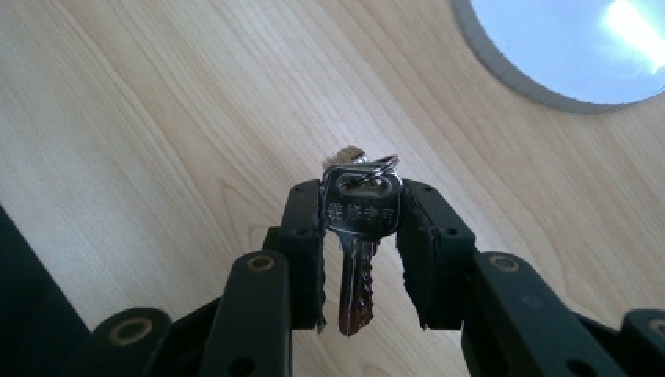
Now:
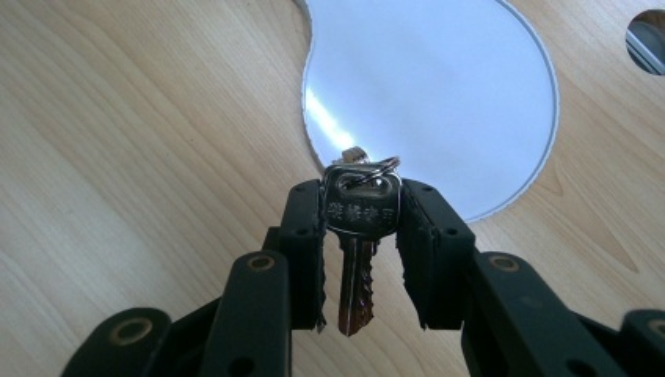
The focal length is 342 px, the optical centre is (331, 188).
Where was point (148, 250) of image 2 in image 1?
[277, 94]
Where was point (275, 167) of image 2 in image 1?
[419, 27]
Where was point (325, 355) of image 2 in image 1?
hidden
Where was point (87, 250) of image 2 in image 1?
[209, 85]
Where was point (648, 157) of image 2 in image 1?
out of view
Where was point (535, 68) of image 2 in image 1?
out of view
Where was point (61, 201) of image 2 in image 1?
[186, 30]
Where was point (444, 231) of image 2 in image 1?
on the gripper
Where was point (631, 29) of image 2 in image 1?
out of view
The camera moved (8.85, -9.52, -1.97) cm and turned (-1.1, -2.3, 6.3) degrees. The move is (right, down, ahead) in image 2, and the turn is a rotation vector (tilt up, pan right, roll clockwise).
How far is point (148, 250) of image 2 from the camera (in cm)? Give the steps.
In image 1: (277, 94)
Lens distortion: small
Corrected for the turn = (277, 94) rotated by (1.1, 2.3, -6.3) degrees = (280, 93)
Shift in y = 93 - 250 = -157 px
Pixels from centre = 93 - 188 = -95 px
Depth = (focal length * move down - pixels from centre * move ahead) / shift = (342 * (-9.52) - (-95) * (-1.97)) / (-157) = (-3255.84 - 187.15) / (-157) = -3442.99 / (-157) = 21.9 cm
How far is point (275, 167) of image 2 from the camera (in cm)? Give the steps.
In image 1: (419, 27)
Lens distortion: small
Corrected for the turn = (419, 27) rotated by (1.1, 2.3, -6.3) degrees = (416, 8)
Shift in y = 8 - 167 = -159 px
Pixels from centre = 8 - 188 = -180 px
Depth = (focal length * move down - pixels from centre * move ahead) / shift = (342 * (-9.52) - (-180) * (-1.97)) / (-159) = (-3255.84 - 354.6) / (-159) = -3610.44 / (-159) = 22.7 cm
